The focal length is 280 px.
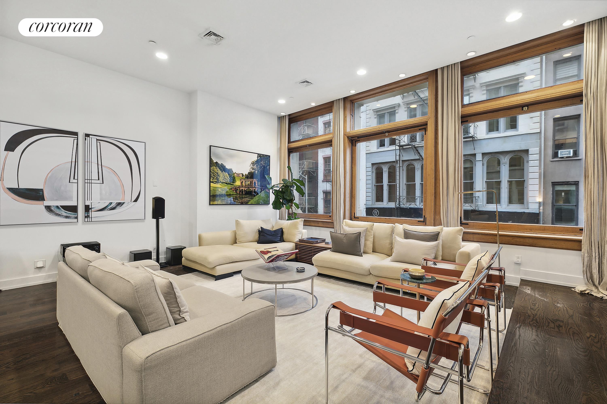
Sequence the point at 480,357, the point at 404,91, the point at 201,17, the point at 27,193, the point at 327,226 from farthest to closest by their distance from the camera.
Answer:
the point at 327,226 > the point at 404,91 > the point at 27,193 > the point at 201,17 > the point at 480,357

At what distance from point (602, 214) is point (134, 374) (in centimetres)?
475

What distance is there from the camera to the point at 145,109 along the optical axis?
484 cm

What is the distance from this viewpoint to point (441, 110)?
436 cm

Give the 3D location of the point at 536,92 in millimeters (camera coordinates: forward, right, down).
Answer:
(3693, 3105, -1463)

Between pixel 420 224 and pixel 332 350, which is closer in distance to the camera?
pixel 332 350

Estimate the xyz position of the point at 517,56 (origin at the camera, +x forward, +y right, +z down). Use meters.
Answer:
(3.83, 2.95, -2.01)

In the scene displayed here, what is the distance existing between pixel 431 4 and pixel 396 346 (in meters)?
3.27

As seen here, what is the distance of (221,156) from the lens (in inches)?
218

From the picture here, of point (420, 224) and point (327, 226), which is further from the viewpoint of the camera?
point (327, 226)

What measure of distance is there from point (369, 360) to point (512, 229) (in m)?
3.18

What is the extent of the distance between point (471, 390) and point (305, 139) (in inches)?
215

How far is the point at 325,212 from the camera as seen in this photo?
6242 millimetres

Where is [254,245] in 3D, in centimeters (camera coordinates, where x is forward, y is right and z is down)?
(500, -88, 78)

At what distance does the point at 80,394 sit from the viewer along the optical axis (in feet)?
5.60

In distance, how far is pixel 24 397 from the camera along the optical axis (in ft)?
5.44

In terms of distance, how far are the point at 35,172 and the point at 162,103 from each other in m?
2.18

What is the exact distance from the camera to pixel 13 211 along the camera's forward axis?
364 centimetres

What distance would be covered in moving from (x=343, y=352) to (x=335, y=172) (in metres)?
3.97

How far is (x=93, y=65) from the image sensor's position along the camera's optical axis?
14.0ft

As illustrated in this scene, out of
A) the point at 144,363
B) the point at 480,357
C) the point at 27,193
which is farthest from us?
the point at 27,193

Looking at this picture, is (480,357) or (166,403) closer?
(166,403)

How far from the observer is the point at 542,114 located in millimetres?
3758
